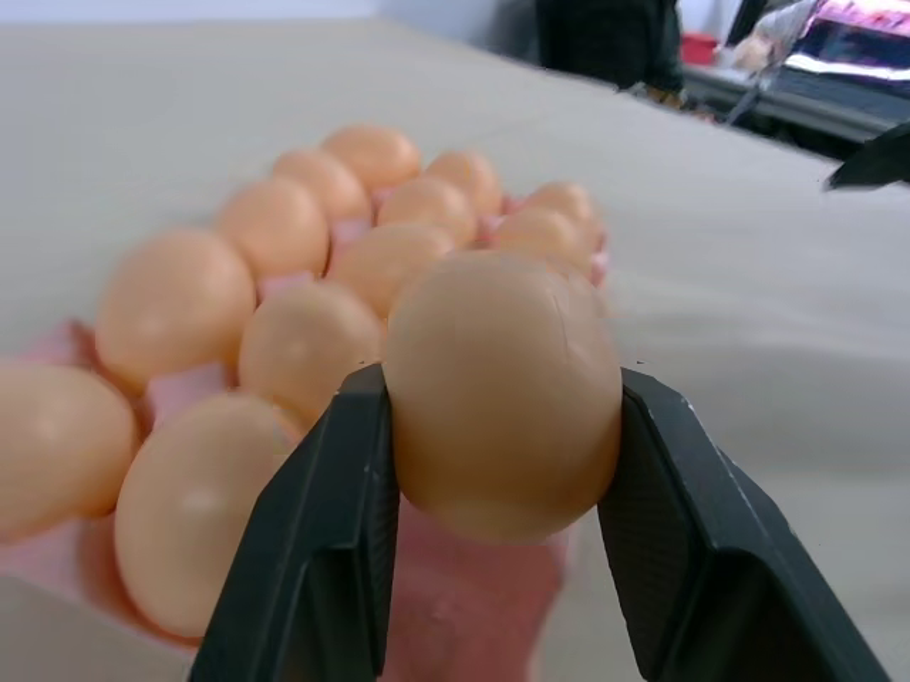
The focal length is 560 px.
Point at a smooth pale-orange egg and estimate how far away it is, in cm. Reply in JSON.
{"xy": [501, 365], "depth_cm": 7.7}
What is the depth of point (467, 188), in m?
0.24
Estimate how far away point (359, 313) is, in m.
0.15
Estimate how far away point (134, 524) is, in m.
0.10
